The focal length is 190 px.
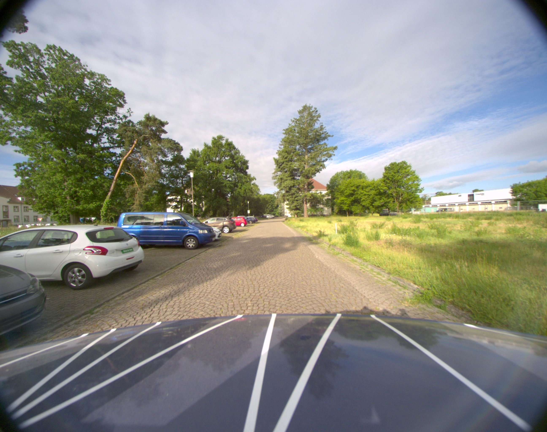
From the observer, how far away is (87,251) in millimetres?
4502

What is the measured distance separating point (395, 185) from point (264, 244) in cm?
3752

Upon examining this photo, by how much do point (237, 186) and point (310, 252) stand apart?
63.4m

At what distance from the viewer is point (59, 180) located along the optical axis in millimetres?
29231

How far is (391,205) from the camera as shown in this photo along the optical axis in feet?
126

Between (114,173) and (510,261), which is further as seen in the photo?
(114,173)

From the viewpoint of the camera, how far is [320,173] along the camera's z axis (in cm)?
5335

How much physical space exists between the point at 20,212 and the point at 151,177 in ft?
279

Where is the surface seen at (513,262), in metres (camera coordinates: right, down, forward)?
(6.85, 1.27, 5.50)

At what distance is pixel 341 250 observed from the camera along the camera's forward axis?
26.0 ft

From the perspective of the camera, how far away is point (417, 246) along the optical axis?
338 inches

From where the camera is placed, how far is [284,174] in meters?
50.6

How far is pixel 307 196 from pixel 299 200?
5561 millimetres

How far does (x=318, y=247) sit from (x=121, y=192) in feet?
143

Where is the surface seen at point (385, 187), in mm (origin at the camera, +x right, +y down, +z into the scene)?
(21630, -5932, 37476)

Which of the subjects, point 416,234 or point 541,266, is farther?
point 416,234

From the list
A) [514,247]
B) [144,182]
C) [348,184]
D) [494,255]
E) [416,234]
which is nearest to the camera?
[494,255]

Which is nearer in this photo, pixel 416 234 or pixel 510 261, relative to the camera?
pixel 510 261

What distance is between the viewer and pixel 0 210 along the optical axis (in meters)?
68.2

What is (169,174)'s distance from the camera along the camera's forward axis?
1789 inches

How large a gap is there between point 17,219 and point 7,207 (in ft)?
16.8

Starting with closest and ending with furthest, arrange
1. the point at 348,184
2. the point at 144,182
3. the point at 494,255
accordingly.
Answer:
the point at 494,255, the point at 144,182, the point at 348,184

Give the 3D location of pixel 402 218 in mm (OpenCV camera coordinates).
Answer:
(21015, 37, 31424)
